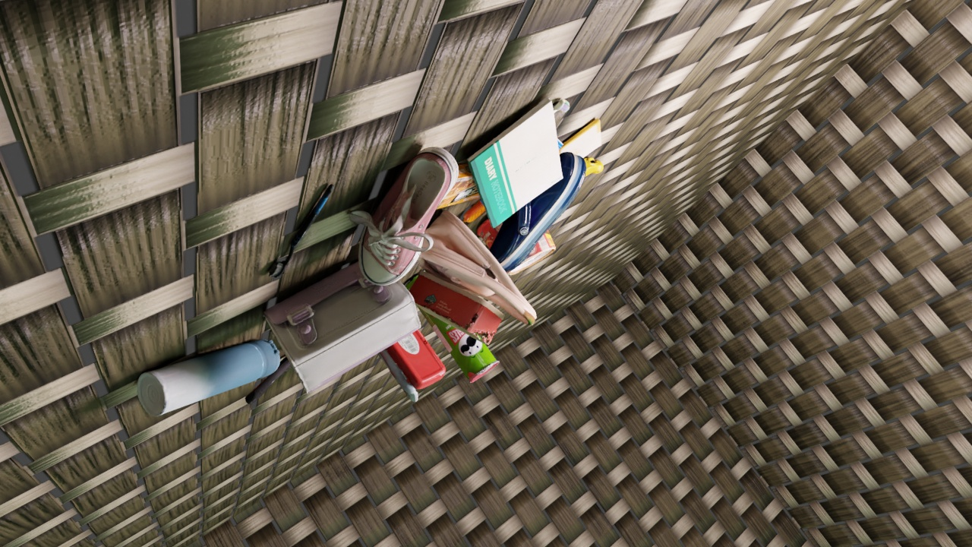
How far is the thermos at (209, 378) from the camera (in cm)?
104.8
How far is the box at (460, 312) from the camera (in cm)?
123.4
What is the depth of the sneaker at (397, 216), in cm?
92.7
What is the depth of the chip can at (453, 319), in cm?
138.1
